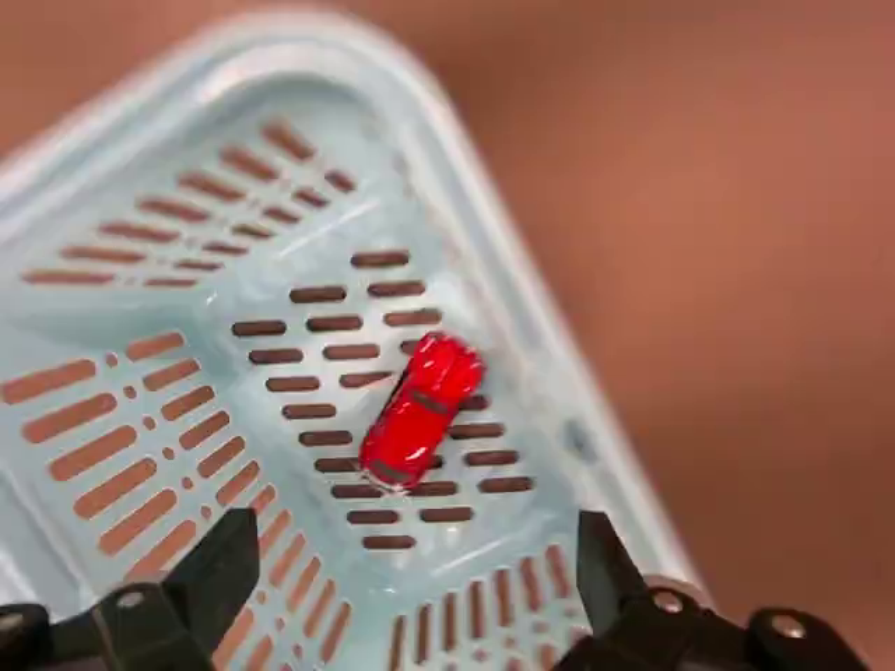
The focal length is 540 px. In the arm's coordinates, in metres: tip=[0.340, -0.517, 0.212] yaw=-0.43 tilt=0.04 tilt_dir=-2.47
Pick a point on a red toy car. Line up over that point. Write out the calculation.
Red toy car: at (445, 369)
Spot straight below the gripper: (446, 381)
Offset right in the image ≈ 0.000 m
Offset up in the image ≈ 0.007 m
Image right, in the arm's axes = (cos(yaw), sin(yaw)) = (cos(-0.43), sin(-0.43)) = (0.909, -0.417)
Image up, in the arm's axes = (-sin(yaw), cos(yaw)) = (0.417, 0.909)
Move = offset right * image right + offset up * image up = 0.000 * (0.909, -0.417) + 0.007 * (0.417, 0.909) = (0.003, 0.006) m
New position = tip + move = (0.340, -0.517) + (0.003, 0.006) = (0.343, -0.511) m
Length of the move = sqrt(0.003^2 + 0.006^2) = 0.007 m
Lined up already (within 0.02 m)? 0.007 < 0.02, so yes
